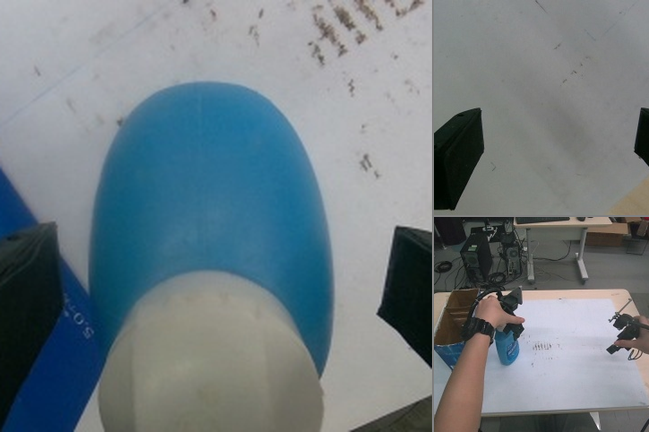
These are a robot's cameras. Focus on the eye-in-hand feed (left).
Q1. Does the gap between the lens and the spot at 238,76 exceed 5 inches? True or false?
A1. True.

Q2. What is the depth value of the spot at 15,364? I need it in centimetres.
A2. Approximately 7.2 centimetres.

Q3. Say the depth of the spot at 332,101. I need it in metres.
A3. Approximately 0.228 metres.

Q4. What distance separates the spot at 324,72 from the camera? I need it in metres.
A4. Approximately 0.225 metres.

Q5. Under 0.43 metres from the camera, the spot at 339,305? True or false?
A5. True.

